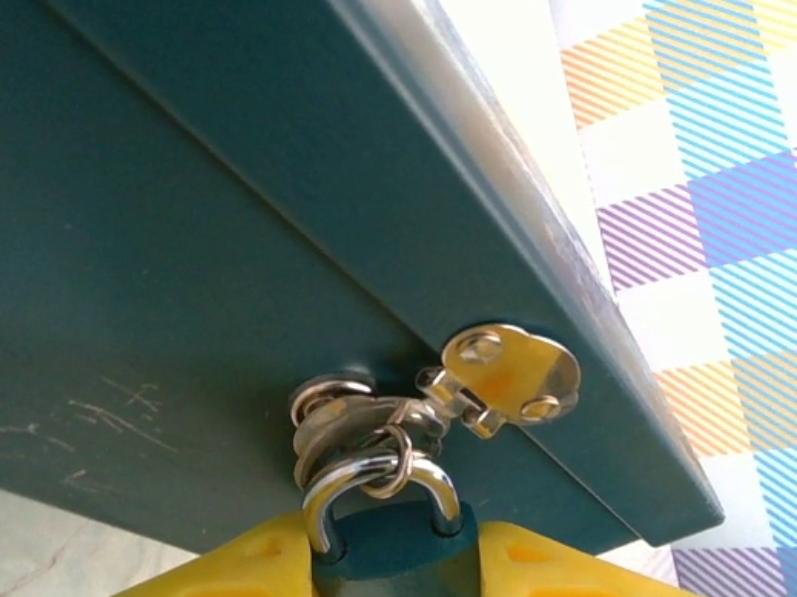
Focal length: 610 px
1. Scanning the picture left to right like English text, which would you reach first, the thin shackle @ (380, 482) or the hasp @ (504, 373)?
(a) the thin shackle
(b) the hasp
a
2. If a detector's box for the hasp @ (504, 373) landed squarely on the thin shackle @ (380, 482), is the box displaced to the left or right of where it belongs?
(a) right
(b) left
b
